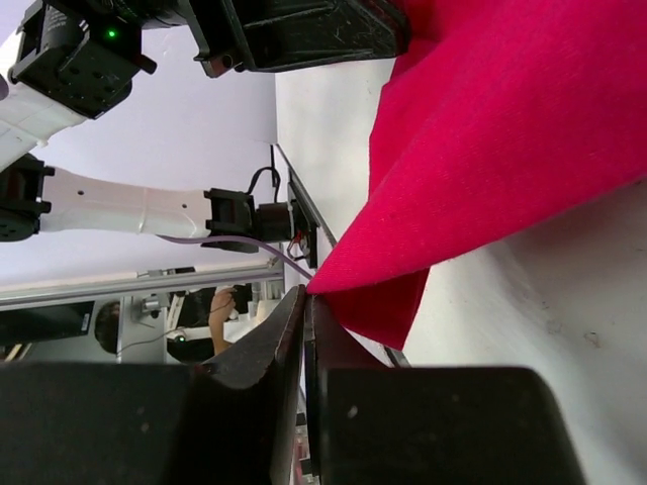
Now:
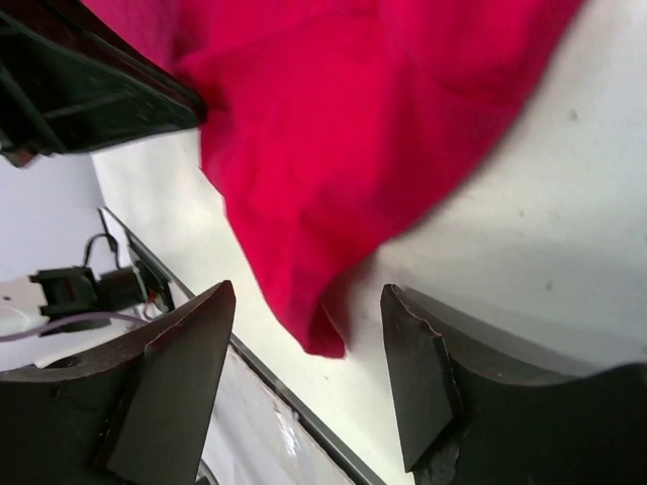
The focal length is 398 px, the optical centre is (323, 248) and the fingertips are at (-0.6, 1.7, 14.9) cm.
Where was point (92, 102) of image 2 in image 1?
[292, 16]
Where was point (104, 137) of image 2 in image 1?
[294, 58]
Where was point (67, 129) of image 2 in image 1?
[261, 44]
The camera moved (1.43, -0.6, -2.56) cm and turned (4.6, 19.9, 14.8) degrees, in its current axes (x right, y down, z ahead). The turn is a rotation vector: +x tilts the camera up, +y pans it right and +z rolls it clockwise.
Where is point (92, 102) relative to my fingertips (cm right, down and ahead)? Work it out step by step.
Same point in image 1: (292, 16)
Lens distortion: small
With the camera's turn undone = (292, 16) rotated by (-4.6, -19.9, -14.8) degrees = (87, 68)
Disparity in y = 68 - 102 = -34 px
Pixels from centre = 68 - 248 = -180 px
Depth = (focal length · move down - pixels from centre · move ahead) / disparity = (398 · (-0.6) - (-180) · (-2.56)) / (-34) = (-238.8 - 460.8) / (-34) = -699.6 / (-34) = 20.6 cm
Right of the camera ≈ -12.2 cm
Down from the camera ≈ -7.7 cm
From the fingertips = (right, down, depth) - fingertips = (-12.2, -7.7, 20.6) - (-0.6, 1.7, 14.9) = (-11.6, -9.4, 5.7) cm
Between the fingers? no
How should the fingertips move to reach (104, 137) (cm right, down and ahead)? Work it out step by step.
Same point in image 1: (294, 58)
Lens distortion: small
With the camera's turn undone = (294, 58) rotated by (-4.6, -19.9, -14.8) degrees = (101, 110)
Disparity in y = 110 - 137 = -27 px
Pixels from centre = 110 - 248 = -138 px
Depth = (focal length · move down - pixels from centre · move ahead) / disparity = (398 · (-0.6) - (-138) · (-2.56)) / (-27) = (-238.8 - 353.28) / (-27) = -592.08 / (-27) = 21.9 cm
Right of the camera ≈ -12.2 cm
Down from the camera ≈ -6.2 cm
From the fingertips = (right, down, depth) - fingertips = (-12.2, -6.2, 21.9) - (-0.6, 1.7, 14.9) = (-11.6, -7.9, 7.0) cm
Between the fingers? no
